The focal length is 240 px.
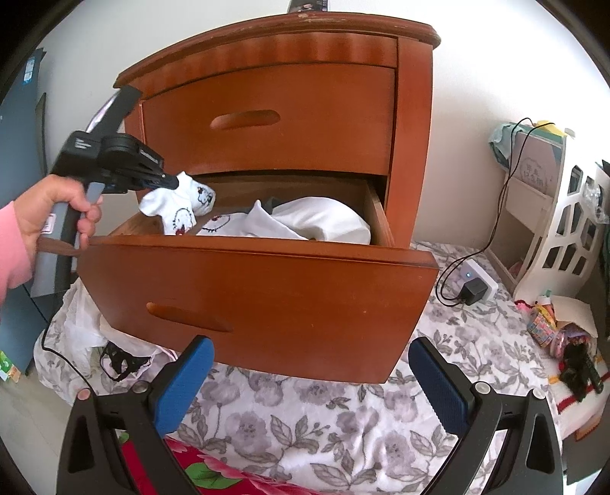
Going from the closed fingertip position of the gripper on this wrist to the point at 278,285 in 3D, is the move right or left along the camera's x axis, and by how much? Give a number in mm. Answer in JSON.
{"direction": "left", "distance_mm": 21}

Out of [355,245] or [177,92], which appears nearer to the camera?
[355,245]

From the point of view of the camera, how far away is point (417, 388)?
307 mm

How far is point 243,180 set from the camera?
415mm

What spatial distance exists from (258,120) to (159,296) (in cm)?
24.0

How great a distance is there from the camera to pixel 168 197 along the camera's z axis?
256 mm

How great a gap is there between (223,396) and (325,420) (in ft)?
0.511

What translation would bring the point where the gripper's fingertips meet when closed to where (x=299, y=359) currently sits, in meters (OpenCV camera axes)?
(-0.009, 0.042, 0.063)

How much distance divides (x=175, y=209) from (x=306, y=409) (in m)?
0.331

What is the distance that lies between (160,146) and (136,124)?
70mm

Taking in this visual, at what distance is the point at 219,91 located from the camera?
0.230 meters

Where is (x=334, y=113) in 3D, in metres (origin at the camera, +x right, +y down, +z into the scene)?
(0.031, -0.188, 0.238)

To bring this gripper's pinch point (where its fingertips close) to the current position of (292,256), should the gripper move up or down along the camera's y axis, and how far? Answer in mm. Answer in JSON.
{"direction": "up", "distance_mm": 43}

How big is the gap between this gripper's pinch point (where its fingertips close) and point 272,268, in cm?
4.4

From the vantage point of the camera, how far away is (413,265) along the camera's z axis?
12.5cm

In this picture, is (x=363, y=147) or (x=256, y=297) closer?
(x=256, y=297)

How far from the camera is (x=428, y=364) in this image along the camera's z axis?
0.090 metres

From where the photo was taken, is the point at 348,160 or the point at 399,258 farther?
the point at 348,160

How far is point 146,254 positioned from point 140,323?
0.395ft

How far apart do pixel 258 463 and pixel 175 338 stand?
0.195m

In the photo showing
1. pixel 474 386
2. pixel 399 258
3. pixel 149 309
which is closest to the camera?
pixel 474 386

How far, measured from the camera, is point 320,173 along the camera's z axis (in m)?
0.394

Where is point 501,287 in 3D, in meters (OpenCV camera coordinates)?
(0.537, 0.053, 0.490)

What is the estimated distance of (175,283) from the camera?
16.1cm

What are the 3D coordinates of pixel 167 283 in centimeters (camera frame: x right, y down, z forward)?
(-11.4, 1.3, 16.4)

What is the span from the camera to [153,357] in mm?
338

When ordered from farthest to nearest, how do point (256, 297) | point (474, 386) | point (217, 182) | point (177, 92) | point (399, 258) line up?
point (217, 182), point (177, 92), point (256, 297), point (399, 258), point (474, 386)
